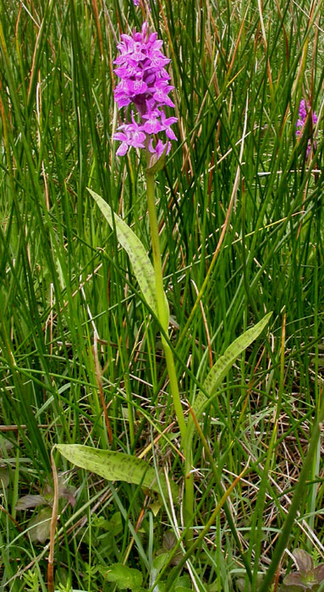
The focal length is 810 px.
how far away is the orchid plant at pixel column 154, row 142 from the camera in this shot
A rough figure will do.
approx. 49cm
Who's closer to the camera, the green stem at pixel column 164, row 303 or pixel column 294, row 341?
the green stem at pixel column 164, row 303
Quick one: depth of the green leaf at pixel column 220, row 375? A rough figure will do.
approx. 46cm
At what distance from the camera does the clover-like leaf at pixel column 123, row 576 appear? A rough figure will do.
approx. 44cm
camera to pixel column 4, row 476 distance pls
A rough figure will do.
approx. 50cm
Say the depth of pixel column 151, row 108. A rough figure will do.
approx. 47cm
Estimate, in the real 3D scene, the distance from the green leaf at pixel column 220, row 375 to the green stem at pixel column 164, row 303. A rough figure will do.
approx. 5cm
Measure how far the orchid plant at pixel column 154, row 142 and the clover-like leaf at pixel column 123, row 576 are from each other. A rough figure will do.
approx. 25cm
